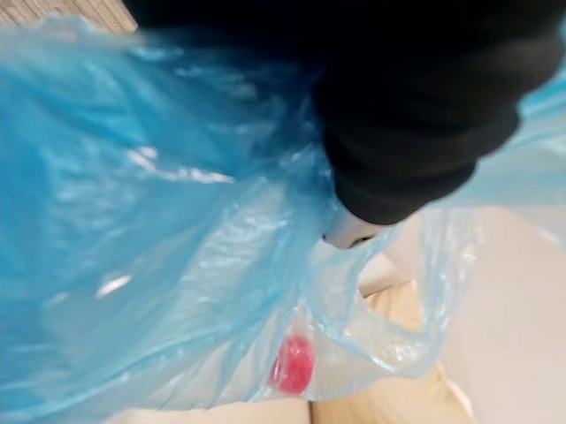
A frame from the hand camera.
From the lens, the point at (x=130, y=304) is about 0.11 m away.
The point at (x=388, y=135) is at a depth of 0.05 m.
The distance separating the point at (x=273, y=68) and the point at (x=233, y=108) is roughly 0.02 m.
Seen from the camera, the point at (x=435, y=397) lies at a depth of 0.54 m.
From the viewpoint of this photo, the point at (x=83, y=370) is 0.12 m away.
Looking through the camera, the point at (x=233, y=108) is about 0.08 m away.
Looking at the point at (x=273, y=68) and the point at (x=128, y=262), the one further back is the point at (x=128, y=262).
